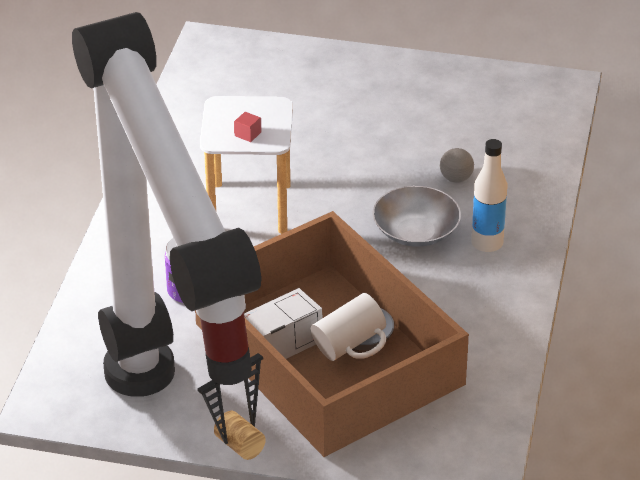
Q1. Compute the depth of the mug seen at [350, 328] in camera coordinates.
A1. 3.48 m.

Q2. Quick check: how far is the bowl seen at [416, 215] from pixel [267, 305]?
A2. 0.44 m.

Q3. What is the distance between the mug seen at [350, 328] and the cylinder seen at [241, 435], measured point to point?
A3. 0.50 m.

